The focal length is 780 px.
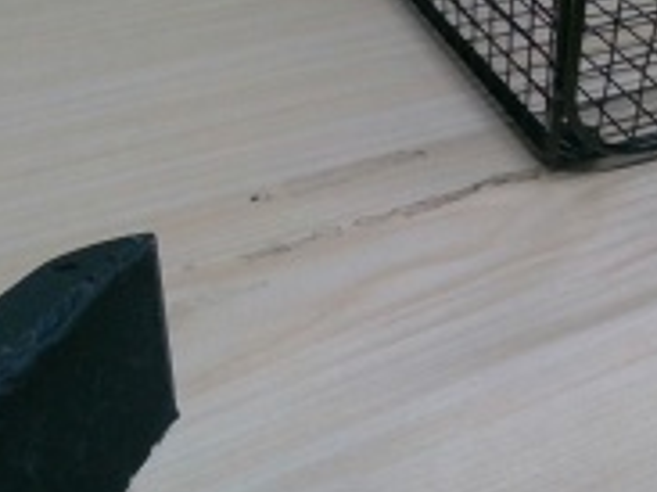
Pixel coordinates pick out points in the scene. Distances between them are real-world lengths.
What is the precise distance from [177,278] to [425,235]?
66 millimetres

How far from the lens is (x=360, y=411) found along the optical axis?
0.174m

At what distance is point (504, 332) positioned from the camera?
0.185m

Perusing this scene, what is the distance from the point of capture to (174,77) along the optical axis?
288 millimetres

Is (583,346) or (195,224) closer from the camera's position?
(583,346)

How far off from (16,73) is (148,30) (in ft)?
0.165

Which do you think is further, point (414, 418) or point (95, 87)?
point (95, 87)

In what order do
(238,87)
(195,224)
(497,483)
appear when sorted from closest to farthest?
(497,483)
(195,224)
(238,87)

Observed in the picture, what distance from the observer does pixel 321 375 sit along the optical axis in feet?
0.597

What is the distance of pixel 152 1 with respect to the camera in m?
0.337

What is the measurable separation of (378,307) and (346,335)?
0.46 inches

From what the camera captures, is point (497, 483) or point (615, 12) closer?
point (497, 483)

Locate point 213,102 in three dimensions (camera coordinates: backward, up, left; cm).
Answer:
(-27.4, 4.9, 3.8)

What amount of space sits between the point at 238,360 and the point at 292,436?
26 mm

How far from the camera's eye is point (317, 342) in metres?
0.189

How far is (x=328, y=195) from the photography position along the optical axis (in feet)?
0.756

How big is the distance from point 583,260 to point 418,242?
0.147 ft

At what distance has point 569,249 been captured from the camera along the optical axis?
0.667 feet

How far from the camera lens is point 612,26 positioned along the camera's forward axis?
28.2cm

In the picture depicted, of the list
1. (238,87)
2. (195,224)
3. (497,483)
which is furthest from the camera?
(238,87)

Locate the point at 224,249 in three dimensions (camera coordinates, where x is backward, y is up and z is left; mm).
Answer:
(-217, -1, 27)

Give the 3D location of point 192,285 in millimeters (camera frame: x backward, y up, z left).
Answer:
(-209, -10, 34)

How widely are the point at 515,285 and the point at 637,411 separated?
46 mm
